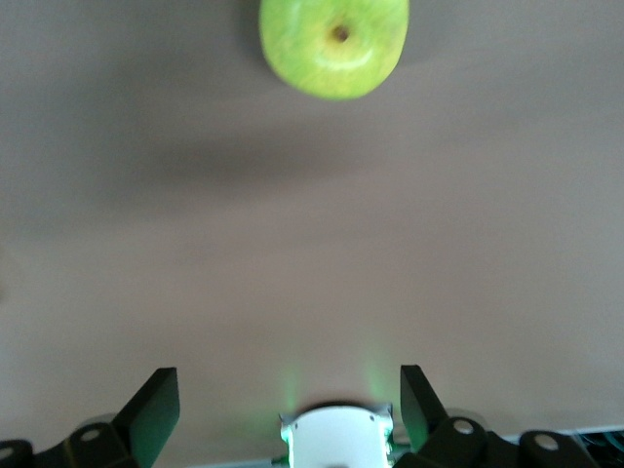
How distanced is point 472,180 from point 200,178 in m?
0.23

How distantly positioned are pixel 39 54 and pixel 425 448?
30.9cm

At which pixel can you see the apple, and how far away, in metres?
[333,40], 0.192 metres

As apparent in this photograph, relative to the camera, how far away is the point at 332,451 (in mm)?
548

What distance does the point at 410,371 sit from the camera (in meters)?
0.14

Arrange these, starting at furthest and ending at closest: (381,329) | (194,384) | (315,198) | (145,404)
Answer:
(194,384), (381,329), (315,198), (145,404)

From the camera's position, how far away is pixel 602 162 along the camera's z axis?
31.8 cm

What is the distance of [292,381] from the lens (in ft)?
1.80

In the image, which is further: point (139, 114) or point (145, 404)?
point (139, 114)

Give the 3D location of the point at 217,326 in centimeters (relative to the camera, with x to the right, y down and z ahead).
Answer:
(-11.5, 10.8, 45.0)

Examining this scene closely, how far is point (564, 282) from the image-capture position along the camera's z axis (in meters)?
0.42

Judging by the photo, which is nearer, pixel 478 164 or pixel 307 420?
pixel 478 164

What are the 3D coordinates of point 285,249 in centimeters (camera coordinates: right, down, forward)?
(-2.8, 1.3, 37.0)

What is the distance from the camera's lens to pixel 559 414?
2.201 ft

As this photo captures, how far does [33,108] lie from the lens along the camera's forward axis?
26.8cm

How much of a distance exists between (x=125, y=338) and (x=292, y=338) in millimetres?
204

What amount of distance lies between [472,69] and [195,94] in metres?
0.20

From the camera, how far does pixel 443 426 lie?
0.10 m
